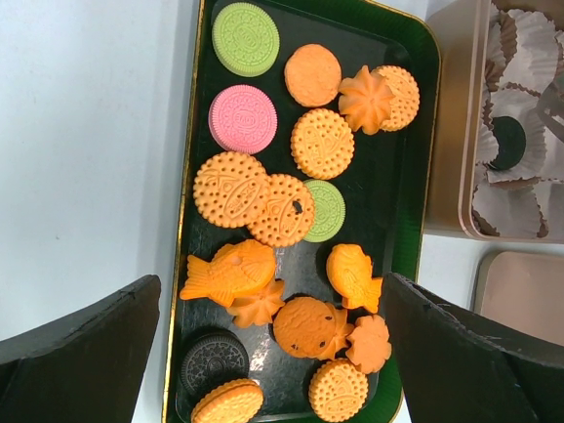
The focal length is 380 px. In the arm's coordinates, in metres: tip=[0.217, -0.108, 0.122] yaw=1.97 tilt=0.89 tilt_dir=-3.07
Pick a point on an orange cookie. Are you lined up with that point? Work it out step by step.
Orange cookie: pixel (322, 137)
Going straight down, the gripper lands at: (215, 258)
Gap right in the picture ≈ 0.076 m
Gap up in the picture ≈ 0.081 m
Picture right, in the arm's axes = (cos(yaw), sin(yaw)) = (cos(1.97), sin(1.97)) = (-0.389, 0.921)
Picture up, in the arm's axes = (-sin(yaw), cos(yaw)) = (-0.921, -0.389)
Move = gap right × picture right + gap up × picture up = 0.076 × (-0.389, 0.921) + 0.081 × (-0.921, -0.389) = (-0.104, 0.038) m
Target = tip + move = (0.217, -0.108) + (-0.104, 0.038) = (0.113, -0.070) m
Length of the move = √((-0.104)² + 0.038²) = 0.111 m
Lined up (within 0.02 m)? 0.111 ≥ 0.02, so no
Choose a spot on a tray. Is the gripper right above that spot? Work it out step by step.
Tray: pixel (382, 185)
Going straight down, the gripper lands at: (215, 258)
Gap right in the picture ≈ 0.136 m
Gap up in the picture ≈ 0.050 m
Picture right, in the arm's axes = (cos(yaw), sin(yaw)) = (cos(1.97), sin(1.97)) = (-0.389, 0.921)
Picture up, in the arm's axes = (-sin(yaw), cos(yaw)) = (-0.921, -0.389)
Move = gap right × picture right + gap up × picture up = 0.136 × (-0.389, 0.921) + 0.050 × (-0.921, -0.389) = (-0.099, 0.106) m
Target = tip + move = (0.217, -0.108) + (-0.099, 0.106) = (0.118, -0.002) m
Length of the move = √((-0.099)² + 0.106²) = 0.145 m
Lined up (within 0.02 m)? 0.145 ≥ 0.02, so no
